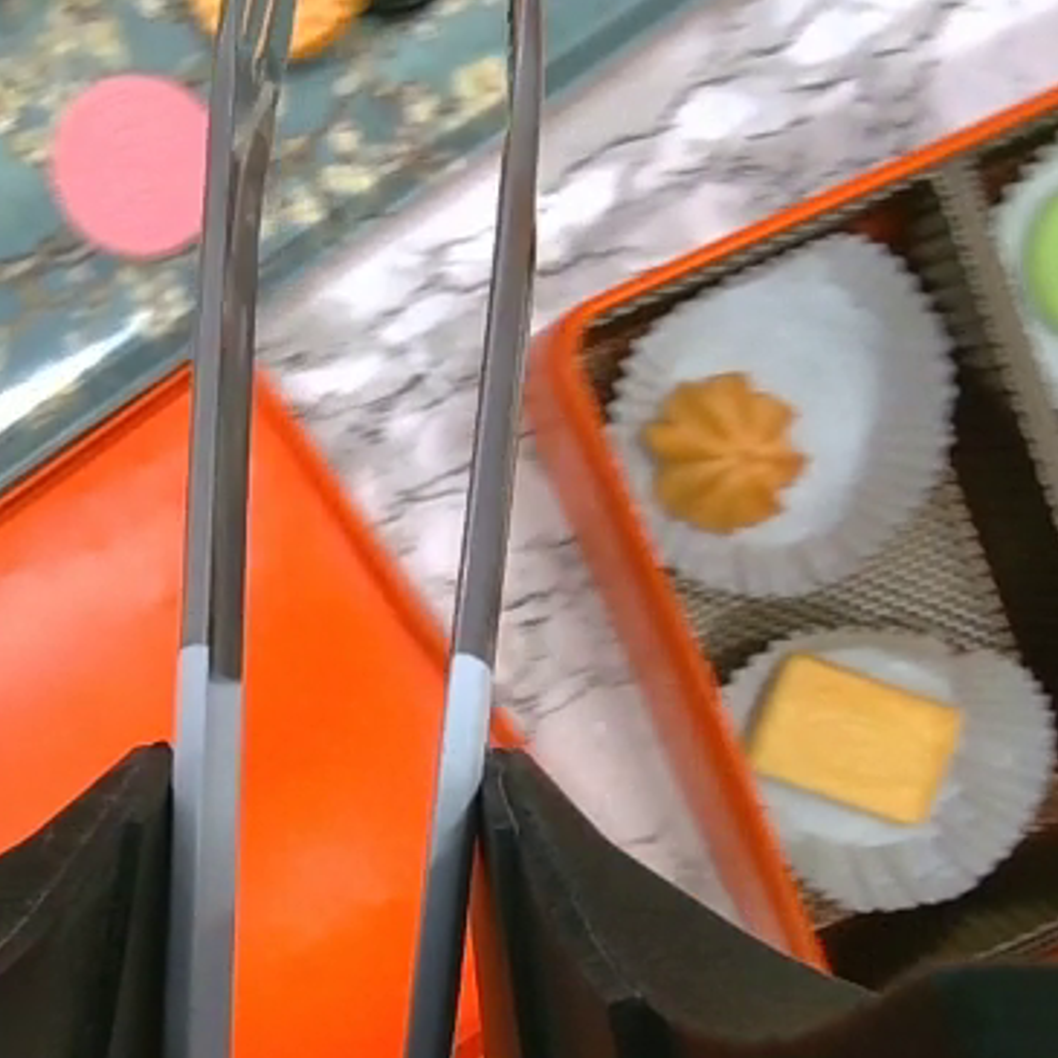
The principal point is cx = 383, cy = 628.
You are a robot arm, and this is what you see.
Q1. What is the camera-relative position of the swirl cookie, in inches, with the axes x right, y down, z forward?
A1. 3.5, -1.9, 11.7

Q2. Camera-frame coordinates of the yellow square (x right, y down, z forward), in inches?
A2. 5.1, 1.2, 12.2

